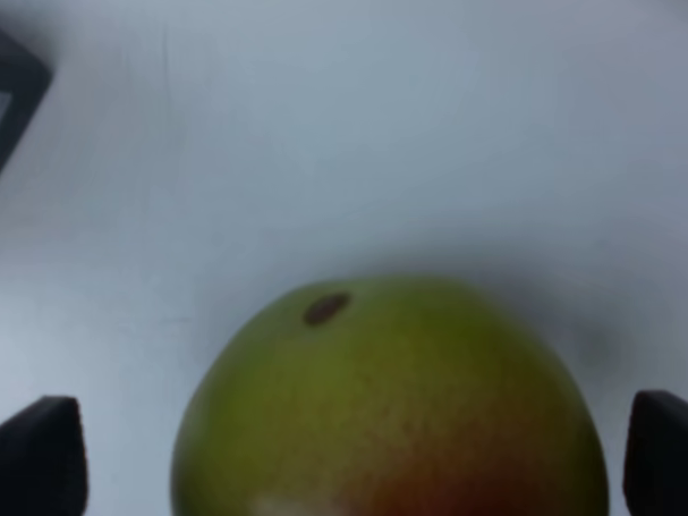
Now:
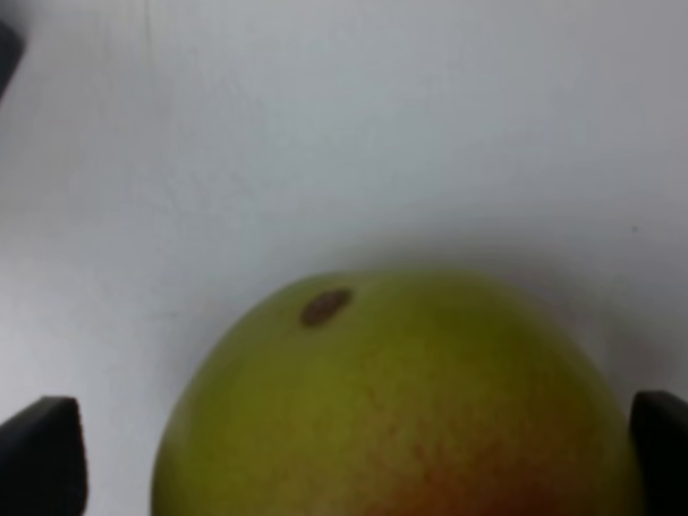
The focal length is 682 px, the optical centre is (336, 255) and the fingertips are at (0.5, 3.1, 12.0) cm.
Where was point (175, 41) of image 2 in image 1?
[190, 70]
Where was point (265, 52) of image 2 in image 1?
[273, 80]
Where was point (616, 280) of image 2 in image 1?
[585, 287]
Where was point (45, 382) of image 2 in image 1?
[60, 382]
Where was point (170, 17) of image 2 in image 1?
[186, 49]
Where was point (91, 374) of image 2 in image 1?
[104, 376]
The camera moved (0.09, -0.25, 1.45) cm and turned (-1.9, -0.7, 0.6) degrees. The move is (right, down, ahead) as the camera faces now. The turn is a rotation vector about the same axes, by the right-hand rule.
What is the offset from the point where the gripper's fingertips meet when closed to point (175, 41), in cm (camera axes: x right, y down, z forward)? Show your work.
Match in image 1: (190, 70)
Lens distortion: small
Without the rotation = (190, 70) rotated by (1.9, 0.7, -0.6) degrees = (195, 48)
Disparity in x = 195 - 175 = 20 px
Pixels from centre = 195 - 336 = -141 px
Depth = (focal length * move right - pixels from centre * move ahead) / disparity = (682 * 0.09 - (-141) * 1.45) / 20 = (61.38 - (-204.45)) / 20 = 265.83 / 20 = 13.3 cm
Right of the camera = (x - centre x) * depth / focal length = (175 - 336) * 13.3 / 682 = -3.1 cm
Down from the camera = (y - centre y) * depth / focal length = (41 - 255) * 13.3 / 682 = -4.2 cm
From the fingertips = (right, down, depth) - fingertips = (-3.1, -4.2, 13.3) - (0.5, 3.1, 12.0) = (-3.6, -7.3, 1.3) cm
Is that point where the fingertips would close? no
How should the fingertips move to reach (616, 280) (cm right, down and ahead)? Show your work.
Match in image 1: (585, 287)
Lens distortion: small
Without the rotation = (585, 287) rotated by (1.9, 0.7, -0.6) degrees = (594, 262)
Disparity in x = 594 - 616 = -22 px
Pixels from centre = 594 - 336 = 258 px
Depth = (focal length * move right - pixels from centre * move ahead) / disparity = (682 * 0.09 - 258 * 1.45) / (-22) = (61.38 - 374.1) / (-22) = -312.72 / (-22) = 14.2 cm
Right of the camera = (x - centre x) * depth / focal length = (616 - 336) * 14.2 / 682 = 5.8 cm
Down from the camera = (y - centre y) * depth / focal length = (280 - 255) * 14.2 / 682 = 0.5 cm
From the fingertips = (right, down, depth) - fingertips = (5.8, 0.5, 14.2) - (0.5, 3.1, 12.0) = (5.3, -2.6, 2.2) cm
Is that point where the fingertips would close? no
